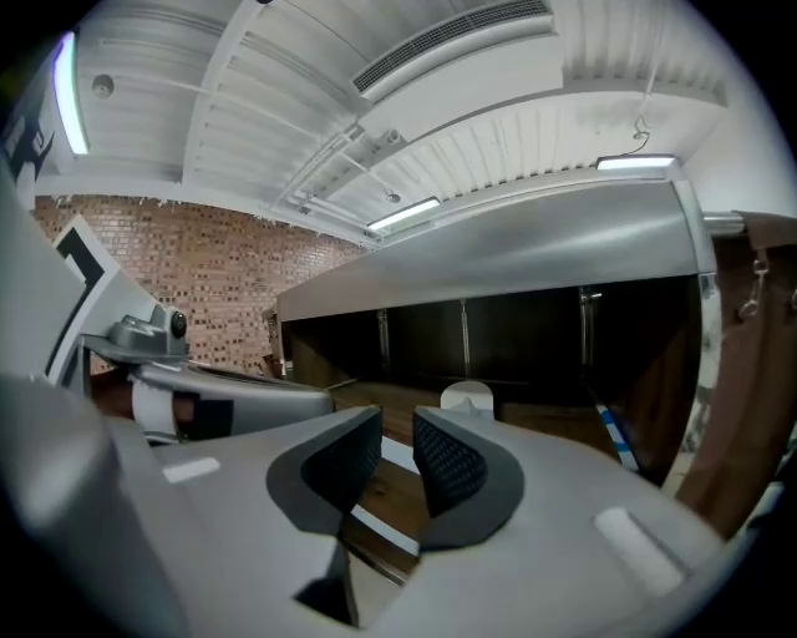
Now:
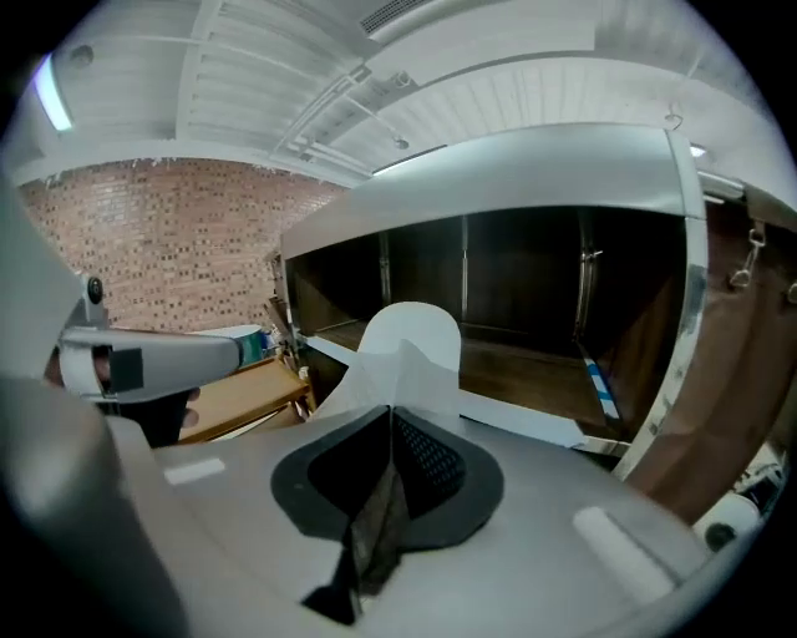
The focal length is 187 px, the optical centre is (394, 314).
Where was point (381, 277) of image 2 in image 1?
[380, 331]
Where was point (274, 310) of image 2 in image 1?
[269, 371]
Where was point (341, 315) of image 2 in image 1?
[340, 376]
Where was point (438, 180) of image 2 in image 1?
[442, 257]
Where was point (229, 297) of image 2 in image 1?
[225, 344]
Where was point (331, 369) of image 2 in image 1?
hidden
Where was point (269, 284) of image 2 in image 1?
[265, 334]
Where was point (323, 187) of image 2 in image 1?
[320, 239]
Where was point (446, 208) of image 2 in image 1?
[452, 288]
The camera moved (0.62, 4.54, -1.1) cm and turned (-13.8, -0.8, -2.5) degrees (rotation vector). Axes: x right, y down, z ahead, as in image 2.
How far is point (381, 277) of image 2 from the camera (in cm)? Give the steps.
In image 1: (380, 331)
Lens distortion: small
With the camera's turn undone = (380, 331) rotated by (13.8, 0.8, 2.5) degrees = (383, 285)
Shift in y = 285 - 277 = 8 px, too small to triangulate
Depth by eye: about 82.6 cm
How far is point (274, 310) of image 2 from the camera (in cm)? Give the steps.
In image 1: (269, 371)
Lens distortion: too large to triangulate
Depth by eye: about 55.1 cm
